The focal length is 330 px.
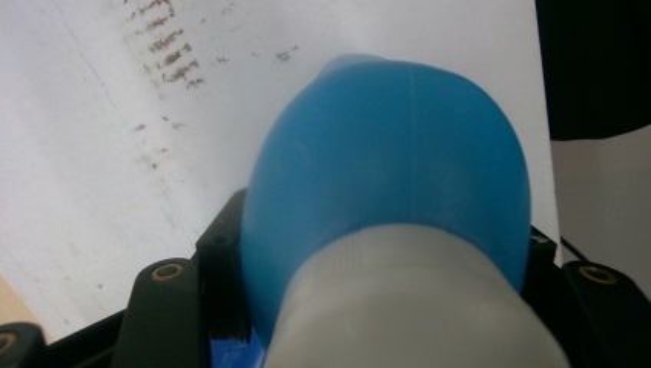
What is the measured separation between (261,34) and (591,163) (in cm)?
104.0

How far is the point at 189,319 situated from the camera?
0.067 meters

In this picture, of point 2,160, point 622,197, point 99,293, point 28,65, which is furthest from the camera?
point 622,197

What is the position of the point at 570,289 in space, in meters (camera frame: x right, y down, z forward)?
(0.057, 0.024, 0.077)

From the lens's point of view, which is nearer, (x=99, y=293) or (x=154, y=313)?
(x=154, y=313)

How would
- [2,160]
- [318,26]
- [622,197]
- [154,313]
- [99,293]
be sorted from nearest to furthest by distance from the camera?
[154,313] → [318,26] → [2,160] → [99,293] → [622,197]

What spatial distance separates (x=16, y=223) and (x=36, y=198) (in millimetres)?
38

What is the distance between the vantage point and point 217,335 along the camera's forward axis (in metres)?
0.092

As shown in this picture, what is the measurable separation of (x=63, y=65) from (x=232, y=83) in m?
0.127

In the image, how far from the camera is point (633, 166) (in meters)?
0.892

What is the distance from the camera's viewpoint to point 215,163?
0.263 metres

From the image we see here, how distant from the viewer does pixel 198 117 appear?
250 millimetres

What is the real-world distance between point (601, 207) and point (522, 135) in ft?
3.219

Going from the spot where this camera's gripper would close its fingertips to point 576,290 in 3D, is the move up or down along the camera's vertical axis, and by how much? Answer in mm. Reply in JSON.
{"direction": "down", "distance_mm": 17}

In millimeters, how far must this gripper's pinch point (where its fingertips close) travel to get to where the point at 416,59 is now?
152

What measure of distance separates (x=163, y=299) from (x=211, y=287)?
0.019m

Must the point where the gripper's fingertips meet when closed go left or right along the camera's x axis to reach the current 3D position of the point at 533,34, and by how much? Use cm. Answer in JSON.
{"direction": "right", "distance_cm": 12.4}

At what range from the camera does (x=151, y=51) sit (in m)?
0.235

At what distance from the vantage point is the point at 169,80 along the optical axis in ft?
0.793

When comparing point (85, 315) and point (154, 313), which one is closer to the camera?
point (154, 313)

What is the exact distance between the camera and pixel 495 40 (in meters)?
0.215

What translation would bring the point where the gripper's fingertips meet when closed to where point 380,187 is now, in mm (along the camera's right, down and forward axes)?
(3, -7, -38)

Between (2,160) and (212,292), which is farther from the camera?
(2,160)

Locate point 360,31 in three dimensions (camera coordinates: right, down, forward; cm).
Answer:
(2.3, -10.1, 22.0)

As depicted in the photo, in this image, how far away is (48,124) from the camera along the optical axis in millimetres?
262

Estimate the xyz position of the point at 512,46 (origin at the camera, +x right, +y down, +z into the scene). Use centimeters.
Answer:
(12.1, -9.0, 21.6)

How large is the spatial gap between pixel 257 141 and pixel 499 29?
0.182 metres
